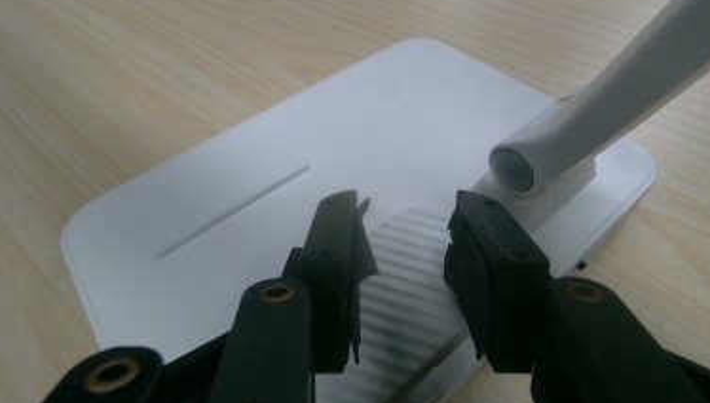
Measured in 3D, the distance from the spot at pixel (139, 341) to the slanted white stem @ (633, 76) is 0.117 metres.
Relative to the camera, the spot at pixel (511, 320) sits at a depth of 0.072 metres.
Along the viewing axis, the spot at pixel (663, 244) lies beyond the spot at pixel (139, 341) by 0.039 metres.
